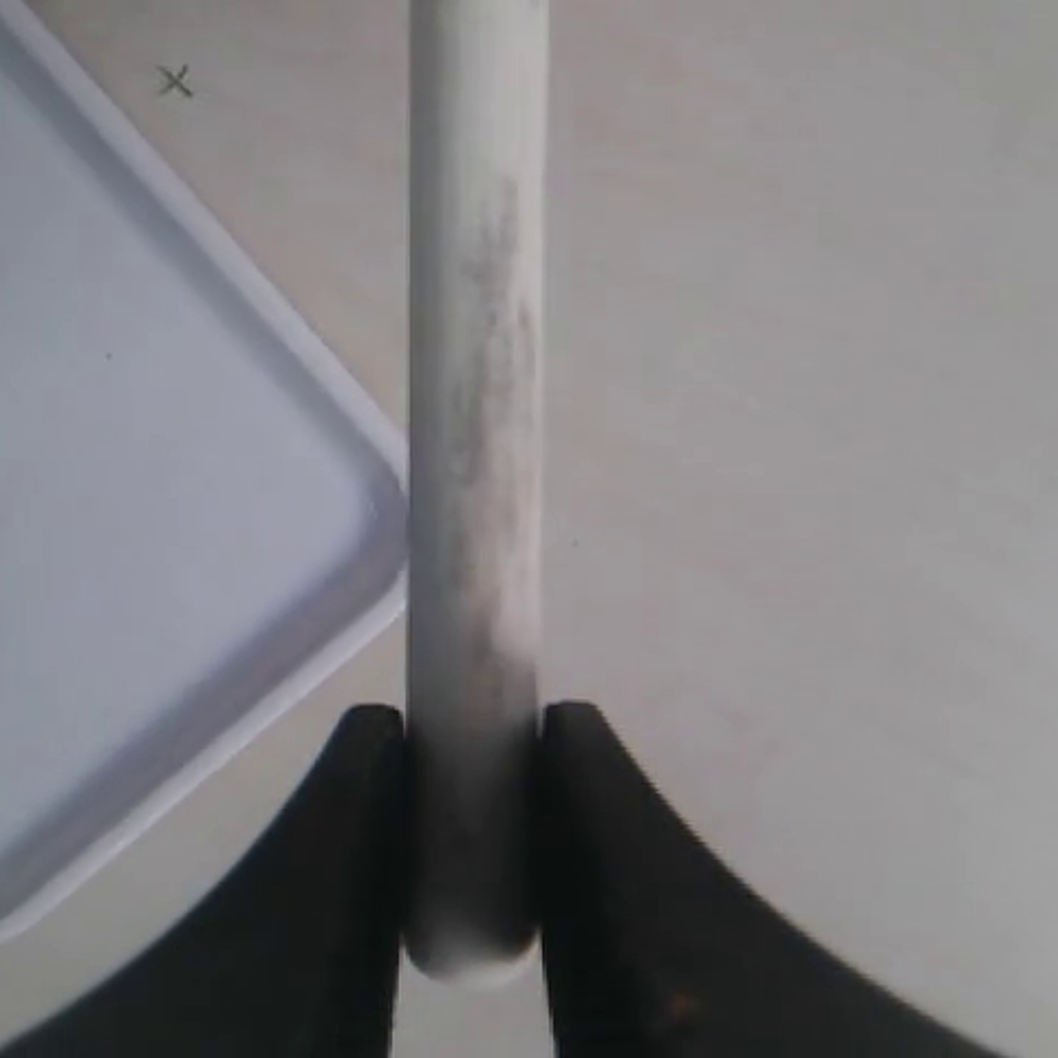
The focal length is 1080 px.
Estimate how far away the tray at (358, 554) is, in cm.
26.7
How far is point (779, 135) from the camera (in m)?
0.236
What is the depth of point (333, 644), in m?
0.264
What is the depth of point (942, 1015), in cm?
26.9
